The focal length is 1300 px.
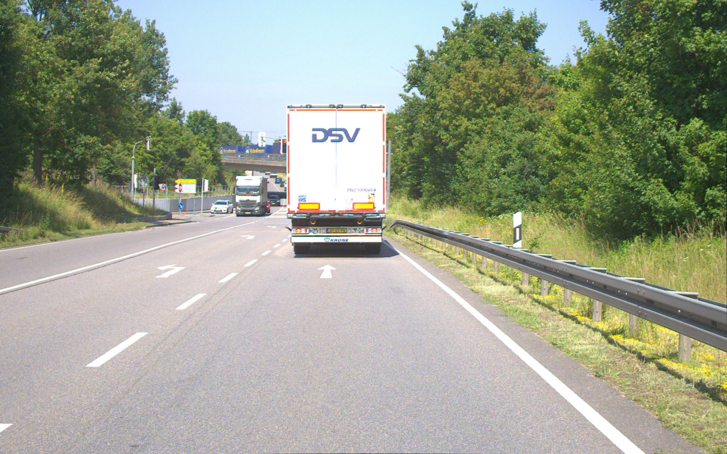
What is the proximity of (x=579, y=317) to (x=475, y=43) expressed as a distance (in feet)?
204

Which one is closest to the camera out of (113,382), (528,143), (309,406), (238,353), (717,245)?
(309,406)

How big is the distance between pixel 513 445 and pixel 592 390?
97.6 inches

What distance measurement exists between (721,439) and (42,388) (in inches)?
205

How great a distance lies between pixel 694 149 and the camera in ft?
81.2

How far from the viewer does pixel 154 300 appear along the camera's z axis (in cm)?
1887

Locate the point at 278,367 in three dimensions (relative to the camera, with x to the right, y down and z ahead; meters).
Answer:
(-0.75, 1.31, 11.75)

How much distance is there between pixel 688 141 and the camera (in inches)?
1020

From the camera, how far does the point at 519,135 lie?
53.6 metres

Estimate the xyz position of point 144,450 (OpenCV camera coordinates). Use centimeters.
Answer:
(-132, 138, 791)

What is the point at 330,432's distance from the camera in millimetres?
8416

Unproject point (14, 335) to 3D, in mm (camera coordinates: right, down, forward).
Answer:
(-3749, 1213, 14051)

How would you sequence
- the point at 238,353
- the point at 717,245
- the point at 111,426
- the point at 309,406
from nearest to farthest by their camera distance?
the point at 111,426, the point at 309,406, the point at 238,353, the point at 717,245

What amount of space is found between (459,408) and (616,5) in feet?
66.5

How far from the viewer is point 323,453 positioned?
25.5 feet

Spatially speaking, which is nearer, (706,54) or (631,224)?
(706,54)

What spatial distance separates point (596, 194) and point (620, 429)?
74.2 ft

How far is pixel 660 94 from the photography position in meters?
26.8

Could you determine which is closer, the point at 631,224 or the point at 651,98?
the point at 651,98

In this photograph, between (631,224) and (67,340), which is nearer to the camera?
(67,340)

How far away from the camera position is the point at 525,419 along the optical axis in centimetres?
892

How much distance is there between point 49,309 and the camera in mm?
17185

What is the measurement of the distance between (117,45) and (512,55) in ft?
75.4
